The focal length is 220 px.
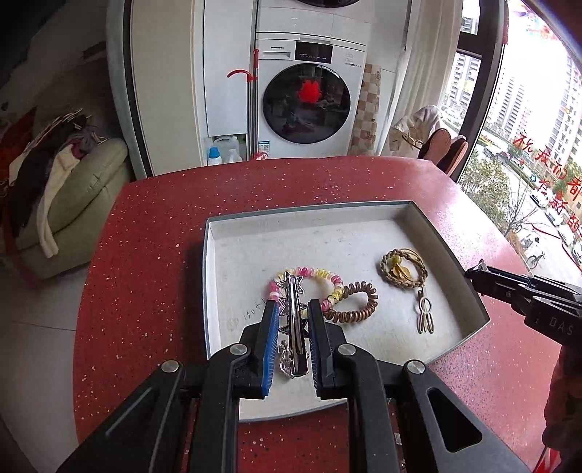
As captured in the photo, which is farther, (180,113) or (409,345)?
(180,113)

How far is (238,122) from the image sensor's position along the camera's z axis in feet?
3.568

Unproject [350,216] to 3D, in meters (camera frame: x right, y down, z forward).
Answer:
(0.078, -0.044, 0.295)

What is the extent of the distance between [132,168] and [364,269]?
1188mm

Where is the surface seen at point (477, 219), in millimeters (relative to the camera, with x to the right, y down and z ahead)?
(394, -64, 358)

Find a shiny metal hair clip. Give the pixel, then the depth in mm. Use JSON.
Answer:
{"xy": [293, 309], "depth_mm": 120}

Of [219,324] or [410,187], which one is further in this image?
[410,187]

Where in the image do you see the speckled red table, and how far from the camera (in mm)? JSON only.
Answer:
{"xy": [153, 233], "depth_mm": 271}

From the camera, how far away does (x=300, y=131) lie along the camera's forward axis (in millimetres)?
1160

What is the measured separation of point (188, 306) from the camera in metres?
0.210

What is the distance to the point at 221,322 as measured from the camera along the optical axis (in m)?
0.199

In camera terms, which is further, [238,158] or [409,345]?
[238,158]

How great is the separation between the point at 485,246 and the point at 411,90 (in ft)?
3.565

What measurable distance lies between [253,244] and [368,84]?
4.382ft

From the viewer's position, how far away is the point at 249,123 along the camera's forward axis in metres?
0.926

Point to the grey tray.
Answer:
(451, 251)

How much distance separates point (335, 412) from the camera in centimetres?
15.4

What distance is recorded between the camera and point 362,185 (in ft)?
1.250

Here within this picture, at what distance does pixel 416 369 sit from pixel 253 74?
1.066 metres

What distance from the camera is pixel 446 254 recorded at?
0.808 ft
